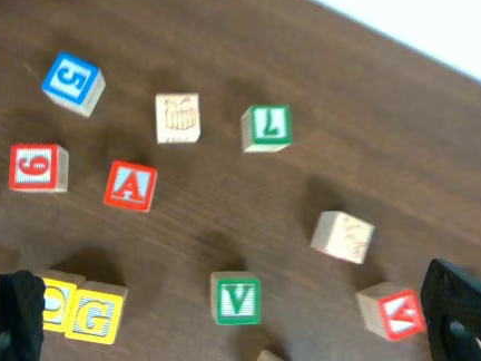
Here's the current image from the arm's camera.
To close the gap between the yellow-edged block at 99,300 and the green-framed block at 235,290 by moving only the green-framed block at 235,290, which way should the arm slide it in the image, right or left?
left
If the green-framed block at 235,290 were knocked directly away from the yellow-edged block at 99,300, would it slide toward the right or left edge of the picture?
right
